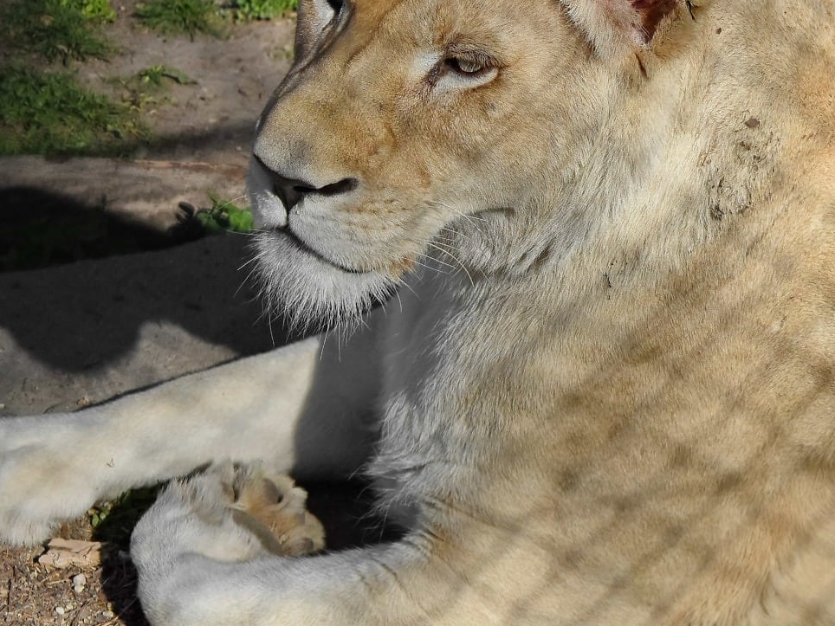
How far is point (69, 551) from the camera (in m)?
3.426
